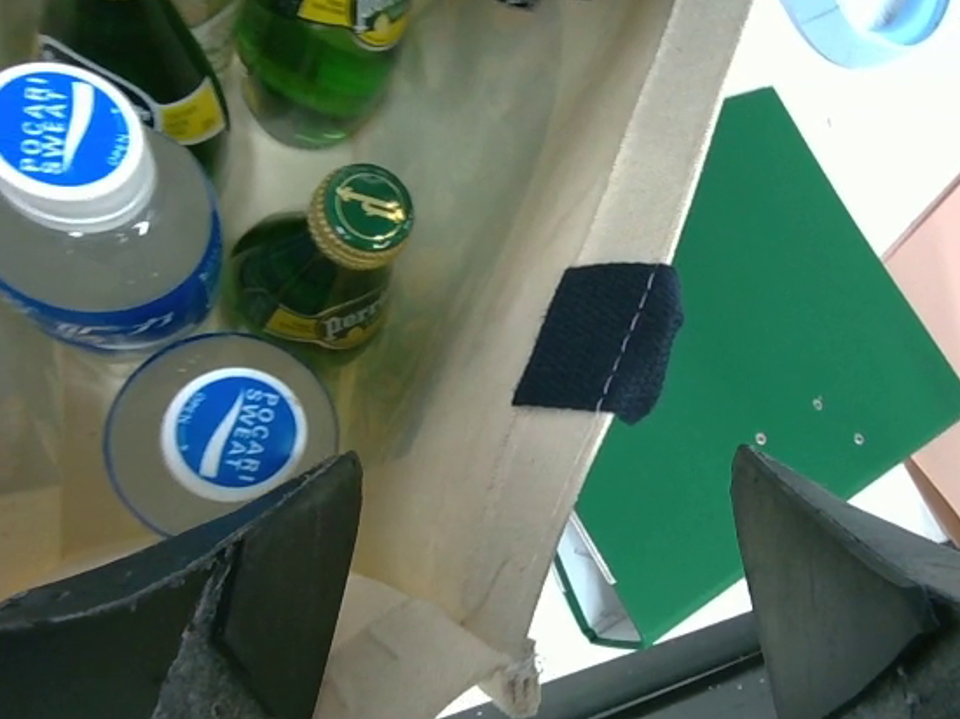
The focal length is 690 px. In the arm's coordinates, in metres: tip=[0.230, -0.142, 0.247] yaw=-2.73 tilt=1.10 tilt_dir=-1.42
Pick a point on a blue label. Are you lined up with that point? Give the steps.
Blue label: at (58, 128)
Going straight down, the gripper lands at: (543, 470)
Offset right in the image ≈ -0.099 m
Offset up in the image ≈ 0.071 m
Image right, in the arm's axes = (cos(yaw), sin(yaw)) = (cos(-2.73), sin(-2.73)) = (-0.916, -0.400)
Image up, in the arm's axes = (-sin(yaw), cos(yaw)) = (0.400, -0.916)
Move = offset right × image right + offset up × image up = -0.099 × (-0.916, -0.400) + 0.071 × (0.400, -0.916) = (0.119, -0.025) m
Target = tip + move = (0.230, -0.142) + (0.119, -0.025) = (0.349, -0.167) m
Length of the move = √(0.119² + (-0.025)²) = 0.122 m
Lined up (within 0.02 m)? 0.122 ≥ 0.02, so no
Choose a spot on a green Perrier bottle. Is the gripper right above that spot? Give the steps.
Green Perrier bottle: at (322, 25)
Going straight down, the gripper lands at: (543, 470)
Offset right in the image ≈ -0.036 m
Offset up in the image ≈ 0.183 m
Image right, in the arm's axes = (cos(yaw), sin(yaw)) = (cos(-2.73), sin(-2.73)) = (-0.916, -0.400)
Image up, in the arm's axes = (-sin(yaw), cos(yaw)) = (0.400, -0.916)
Move = offset right × image right + offset up × image up = -0.036 × (-0.916, -0.400) + 0.183 × (0.400, -0.916) = (0.106, -0.153) m
Target = tip + move = (0.230, -0.142) + (0.106, -0.153) = (0.336, -0.295) m
Length of the move = √(0.106² + (-0.153)²) = 0.186 m
Lined up (within 0.02 m)? 0.186 ≥ 0.02, so no
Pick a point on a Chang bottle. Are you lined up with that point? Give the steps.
Chang bottle: at (112, 23)
Going straight down, the gripper lands at: (543, 470)
Offset right in the image ≈ -0.099 m
Offset up in the image ≈ 0.126 m
Image right, in the arm's axes = (cos(yaw), sin(yaw)) = (cos(-2.73), sin(-2.73)) = (-0.916, -0.400)
Image up, in the arm's axes = (-sin(yaw), cos(yaw)) = (0.400, -0.916)
Move = offset right × image right + offset up × image up = -0.099 × (-0.916, -0.400) + 0.126 × (0.400, -0.916) = (0.141, -0.076) m
Target = tip + move = (0.230, -0.142) + (0.141, -0.076) = (0.371, -0.218) m
Length of the move = √(0.141² + (-0.076)²) = 0.160 m
Lined up (within 0.02 m)? 0.160 ≥ 0.02, so no
